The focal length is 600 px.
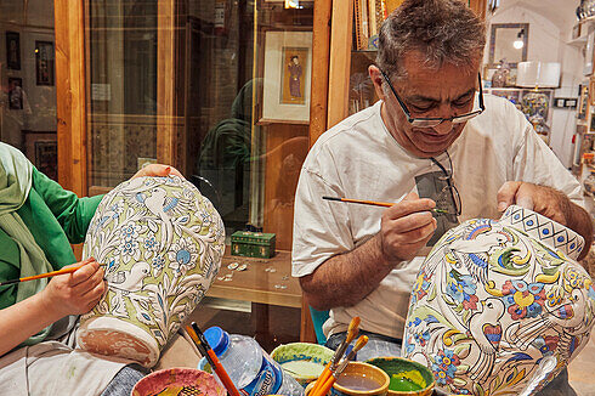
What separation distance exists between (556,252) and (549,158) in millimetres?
666

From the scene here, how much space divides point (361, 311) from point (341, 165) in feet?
1.43

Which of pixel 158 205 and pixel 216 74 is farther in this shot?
pixel 216 74

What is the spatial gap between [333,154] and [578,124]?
734 cm

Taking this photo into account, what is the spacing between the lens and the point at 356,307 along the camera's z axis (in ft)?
5.74

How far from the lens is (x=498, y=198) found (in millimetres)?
1573

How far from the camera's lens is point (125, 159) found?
300 cm

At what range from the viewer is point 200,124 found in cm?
289

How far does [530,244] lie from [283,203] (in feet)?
5.52

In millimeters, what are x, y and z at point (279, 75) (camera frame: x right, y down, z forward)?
(-91, -546, 2702)

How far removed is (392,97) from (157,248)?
2.55 feet

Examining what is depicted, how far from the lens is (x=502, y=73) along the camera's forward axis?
35.1ft

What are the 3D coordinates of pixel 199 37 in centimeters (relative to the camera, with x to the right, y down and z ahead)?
(-48, -77, 286)

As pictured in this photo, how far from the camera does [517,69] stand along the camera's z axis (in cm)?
1020

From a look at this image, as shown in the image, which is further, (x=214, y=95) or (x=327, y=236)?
(x=214, y=95)

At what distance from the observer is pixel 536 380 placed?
1.07m

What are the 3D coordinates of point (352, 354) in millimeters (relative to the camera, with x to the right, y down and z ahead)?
(118, 352, 1351)

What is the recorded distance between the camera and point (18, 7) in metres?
3.51

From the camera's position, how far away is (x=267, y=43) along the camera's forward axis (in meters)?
2.71

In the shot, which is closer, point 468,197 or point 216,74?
point 468,197

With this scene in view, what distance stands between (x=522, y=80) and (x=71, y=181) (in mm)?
8554

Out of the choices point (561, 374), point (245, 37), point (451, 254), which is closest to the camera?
point (451, 254)

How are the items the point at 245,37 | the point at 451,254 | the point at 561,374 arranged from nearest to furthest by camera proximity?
1. the point at 451,254
2. the point at 561,374
3. the point at 245,37
